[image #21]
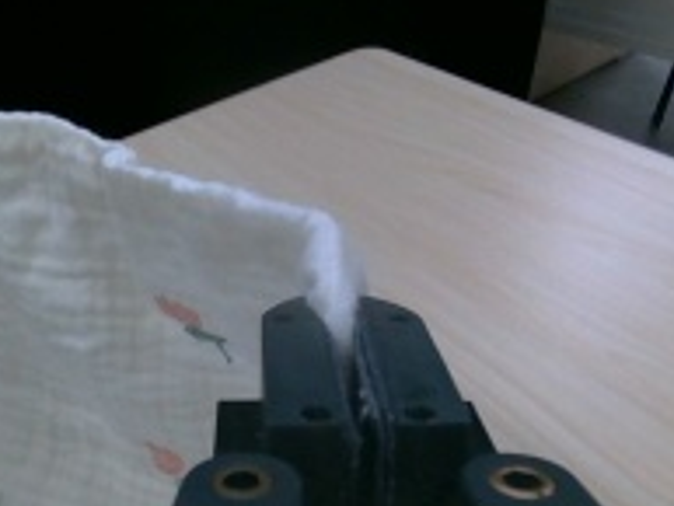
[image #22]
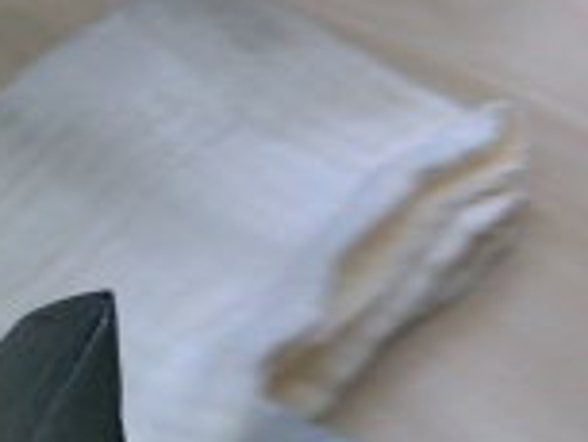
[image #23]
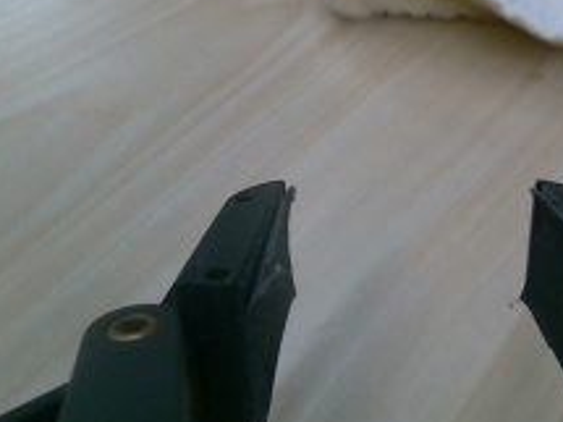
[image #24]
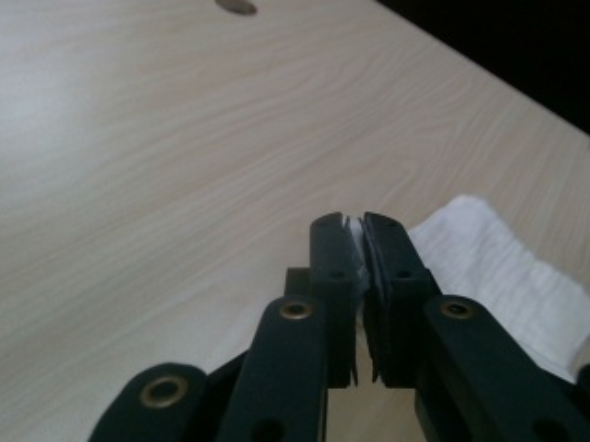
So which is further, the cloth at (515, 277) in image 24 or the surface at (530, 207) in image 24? the surface at (530, 207) in image 24
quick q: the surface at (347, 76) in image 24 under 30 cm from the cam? nope
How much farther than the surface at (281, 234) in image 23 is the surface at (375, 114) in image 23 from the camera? around 9.6 cm
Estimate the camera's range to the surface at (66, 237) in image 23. around 16.7 cm
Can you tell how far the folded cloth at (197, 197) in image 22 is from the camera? around 22.8 cm
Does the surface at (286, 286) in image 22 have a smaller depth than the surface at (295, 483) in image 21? nope
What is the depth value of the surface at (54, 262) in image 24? around 21.2 cm
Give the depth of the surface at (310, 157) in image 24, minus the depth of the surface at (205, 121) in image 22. 7.4 cm
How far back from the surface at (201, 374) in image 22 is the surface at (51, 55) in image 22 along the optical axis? around 9.8 cm
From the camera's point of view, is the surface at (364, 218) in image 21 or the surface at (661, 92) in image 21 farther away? the surface at (661, 92) in image 21
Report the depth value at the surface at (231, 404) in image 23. around 7.7 cm
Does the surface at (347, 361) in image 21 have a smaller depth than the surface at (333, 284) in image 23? yep
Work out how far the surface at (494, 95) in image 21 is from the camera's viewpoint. around 62.6 cm
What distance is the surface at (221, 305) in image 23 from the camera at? around 7.3 cm
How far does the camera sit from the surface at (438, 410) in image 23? around 14.4 cm
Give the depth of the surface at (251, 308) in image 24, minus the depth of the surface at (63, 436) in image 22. 14.7 cm
